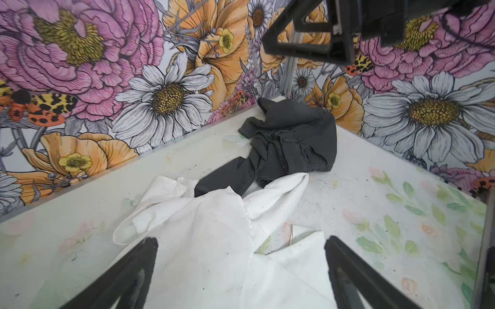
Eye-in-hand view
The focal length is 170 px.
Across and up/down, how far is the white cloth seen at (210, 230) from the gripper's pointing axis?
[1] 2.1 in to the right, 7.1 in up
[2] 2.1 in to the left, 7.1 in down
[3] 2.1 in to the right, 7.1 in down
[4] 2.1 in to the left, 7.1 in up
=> [2]
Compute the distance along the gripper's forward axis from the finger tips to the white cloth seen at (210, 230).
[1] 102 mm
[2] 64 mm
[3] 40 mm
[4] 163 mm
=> [4]
